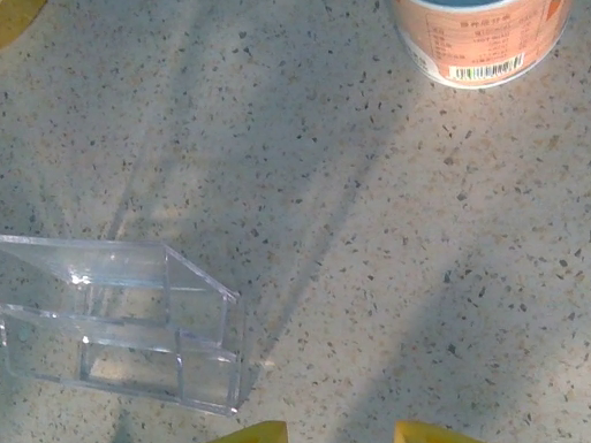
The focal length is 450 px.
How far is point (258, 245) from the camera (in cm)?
23.0
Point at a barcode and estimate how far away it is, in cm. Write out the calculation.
Position in the image: (486, 71)
Edge pixels: (451, 75), (522, 63)
Apparent size = sqrt((522 - 451)^2 + (75 - 63)^2) = 72 px
Physical size ≈ 2.9 cm
Depth = focal length * physical size / apparent size = 450 * 2.9 / 72 = 18.1 cm
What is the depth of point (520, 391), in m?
0.192
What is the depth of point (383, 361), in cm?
20.9
